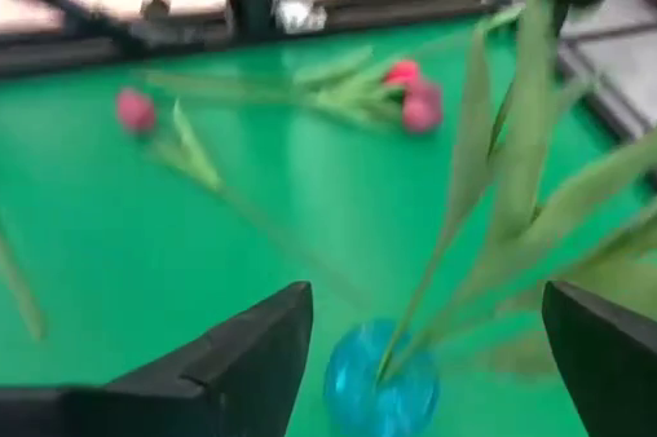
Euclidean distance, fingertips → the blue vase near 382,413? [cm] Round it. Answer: 16cm.
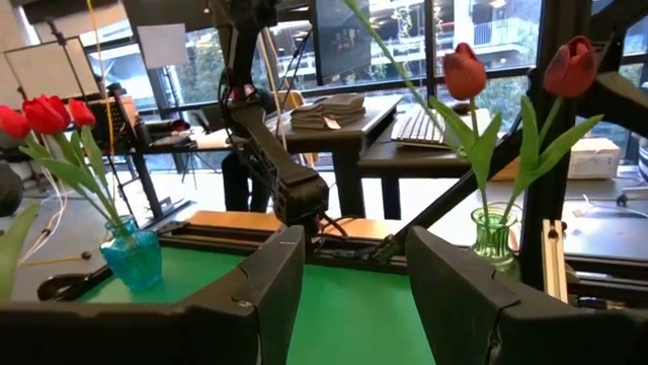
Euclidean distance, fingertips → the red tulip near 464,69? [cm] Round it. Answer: 22cm.
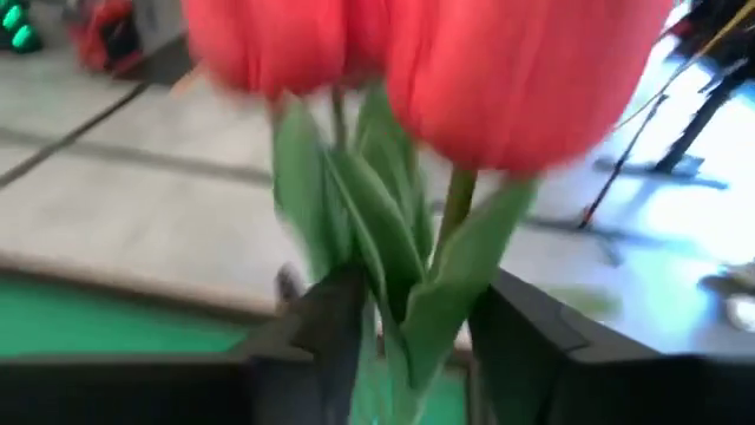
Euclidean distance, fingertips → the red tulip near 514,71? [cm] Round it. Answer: 6cm.
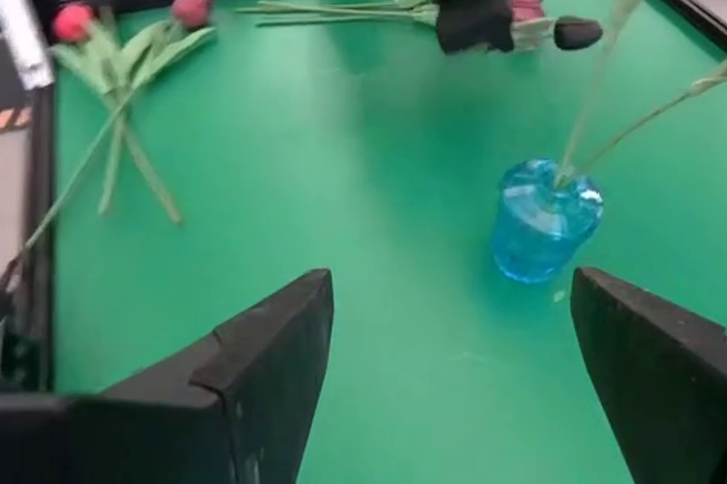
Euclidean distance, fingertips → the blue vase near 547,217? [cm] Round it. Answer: 23cm.
